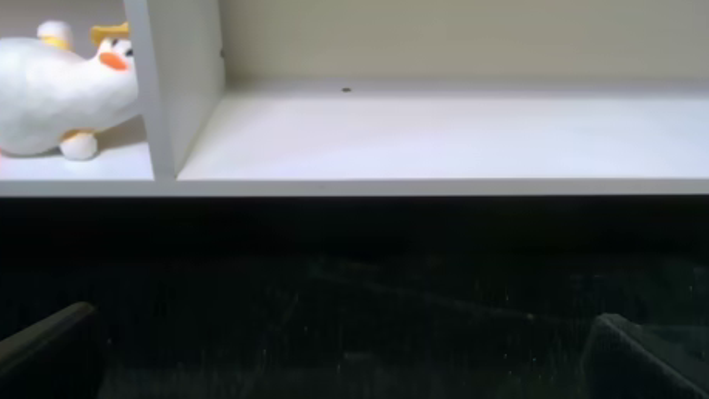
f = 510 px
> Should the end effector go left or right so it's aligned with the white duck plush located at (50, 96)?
left
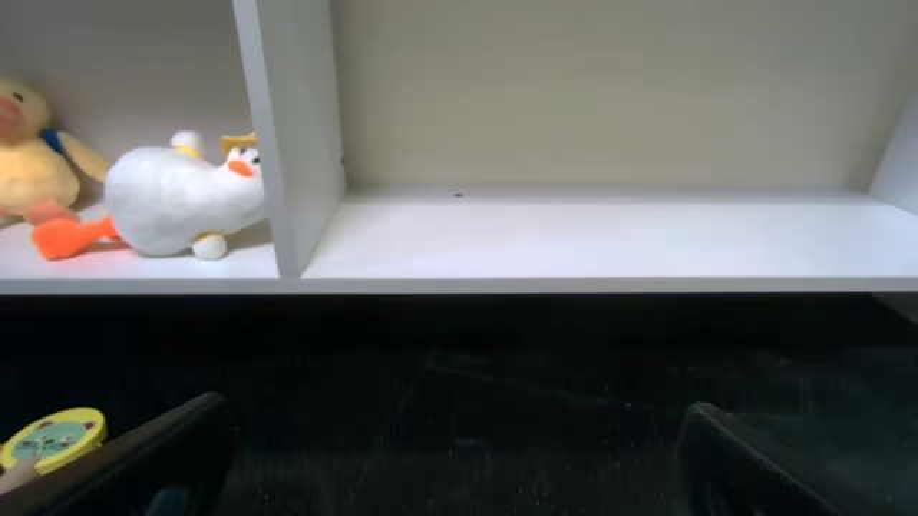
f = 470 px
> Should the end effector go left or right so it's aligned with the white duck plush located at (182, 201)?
left
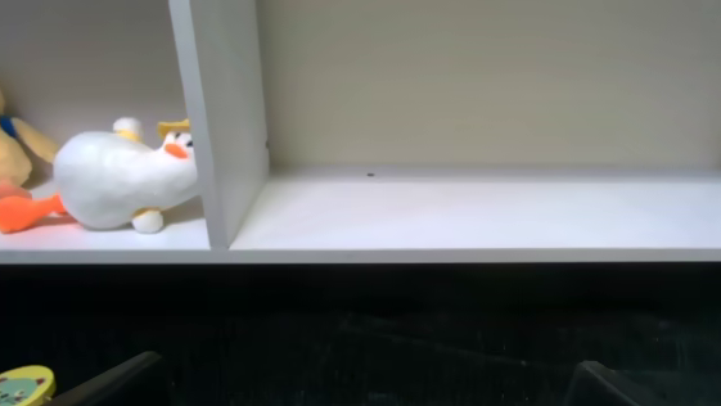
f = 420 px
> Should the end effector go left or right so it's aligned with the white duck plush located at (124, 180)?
left
